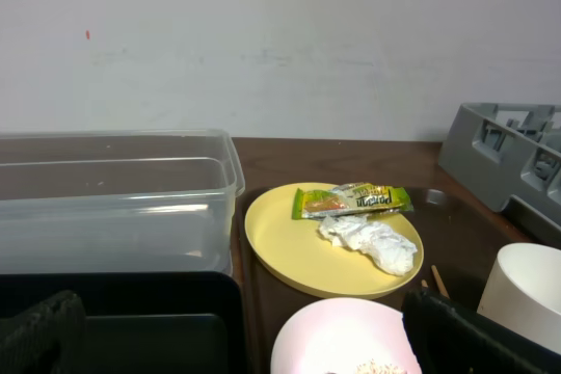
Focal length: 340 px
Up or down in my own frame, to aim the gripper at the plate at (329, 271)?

Down

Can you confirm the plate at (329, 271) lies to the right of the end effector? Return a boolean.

True

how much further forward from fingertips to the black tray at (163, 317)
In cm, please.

About 13.3 cm

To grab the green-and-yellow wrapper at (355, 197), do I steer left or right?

Right

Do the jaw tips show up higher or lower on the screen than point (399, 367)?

Higher

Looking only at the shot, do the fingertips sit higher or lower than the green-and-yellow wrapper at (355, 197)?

Lower

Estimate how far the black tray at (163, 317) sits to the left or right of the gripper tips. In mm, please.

Left by 64 mm

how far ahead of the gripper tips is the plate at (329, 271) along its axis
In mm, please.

About 191 mm

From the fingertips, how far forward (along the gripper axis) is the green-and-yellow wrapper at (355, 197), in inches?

About 11.4 in

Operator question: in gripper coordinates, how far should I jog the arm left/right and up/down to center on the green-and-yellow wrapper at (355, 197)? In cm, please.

Right by 13.8 cm, down by 11.8 cm

